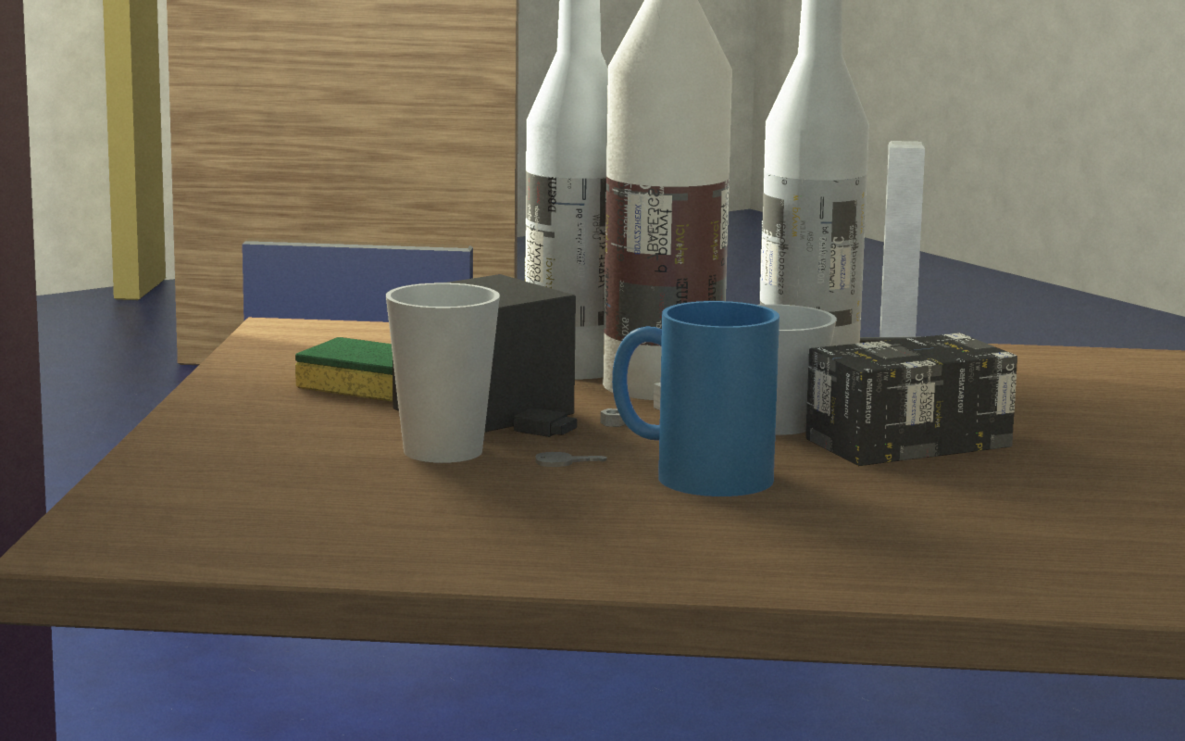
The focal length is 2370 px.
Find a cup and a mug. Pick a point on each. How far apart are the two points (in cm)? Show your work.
Cup: pixel (442, 367), depth ≈ 151.3 cm
Mug: pixel (710, 396), depth ≈ 145.9 cm
Offset in the image plane ≈ 16.9 cm
Depth offset = 151.3 − 145.9 = 5.4 cm
Total distance = √(offset in the image plane² + depth offset²) = √(16.9² + 5.4²) = 17.7 cm
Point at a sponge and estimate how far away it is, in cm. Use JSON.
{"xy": [347, 368], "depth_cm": 168.8}
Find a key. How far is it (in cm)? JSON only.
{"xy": [564, 458], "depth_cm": 153.8}
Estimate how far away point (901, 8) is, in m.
5.36
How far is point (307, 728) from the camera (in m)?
2.70
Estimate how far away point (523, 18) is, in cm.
538.5
